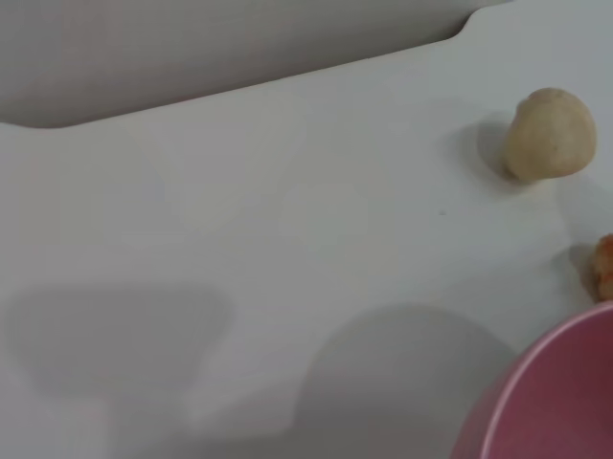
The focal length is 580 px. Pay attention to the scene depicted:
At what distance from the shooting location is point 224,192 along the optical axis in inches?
13.72

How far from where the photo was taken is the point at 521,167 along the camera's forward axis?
0.39 meters

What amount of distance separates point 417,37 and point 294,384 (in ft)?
1.06

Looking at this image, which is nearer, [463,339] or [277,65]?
[463,339]

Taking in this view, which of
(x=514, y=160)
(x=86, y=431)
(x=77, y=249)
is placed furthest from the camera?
(x=514, y=160)

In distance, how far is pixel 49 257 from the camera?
0.994ft

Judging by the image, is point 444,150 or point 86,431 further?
point 444,150

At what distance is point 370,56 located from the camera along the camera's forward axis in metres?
0.48

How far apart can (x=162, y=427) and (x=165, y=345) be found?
40mm

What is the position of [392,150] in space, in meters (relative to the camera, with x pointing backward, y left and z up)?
(-0.397, -0.063, 0.055)

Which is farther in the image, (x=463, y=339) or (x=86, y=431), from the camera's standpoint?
(x=463, y=339)

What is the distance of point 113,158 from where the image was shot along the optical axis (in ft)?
1.12

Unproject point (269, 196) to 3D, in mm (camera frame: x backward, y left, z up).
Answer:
(-355, 19, 22)

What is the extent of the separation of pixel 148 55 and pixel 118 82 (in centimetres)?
2.6

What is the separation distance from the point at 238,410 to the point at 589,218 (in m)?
0.28

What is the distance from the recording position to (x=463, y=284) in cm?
35.4

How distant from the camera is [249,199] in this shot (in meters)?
0.35

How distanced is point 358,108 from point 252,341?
191mm

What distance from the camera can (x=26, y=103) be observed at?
0.35 metres

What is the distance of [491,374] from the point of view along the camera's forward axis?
328mm

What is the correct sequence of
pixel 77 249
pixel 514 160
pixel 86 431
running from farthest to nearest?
pixel 514 160
pixel 77 249
pixel 86 431

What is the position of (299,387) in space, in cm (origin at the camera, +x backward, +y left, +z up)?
(-29.8, 0.0, -8.0)

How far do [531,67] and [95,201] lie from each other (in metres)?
0.36
